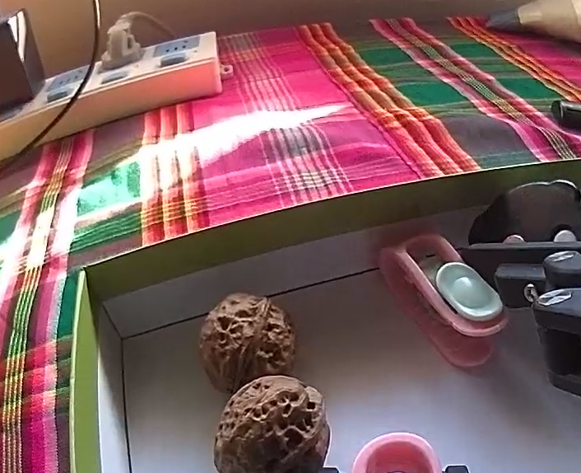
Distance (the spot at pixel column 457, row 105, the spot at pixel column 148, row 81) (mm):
194
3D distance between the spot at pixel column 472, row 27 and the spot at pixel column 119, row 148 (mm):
330
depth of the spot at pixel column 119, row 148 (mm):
285
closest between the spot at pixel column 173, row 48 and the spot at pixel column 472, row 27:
spot at pixel column 173, row 48
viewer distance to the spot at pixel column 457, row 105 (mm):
289
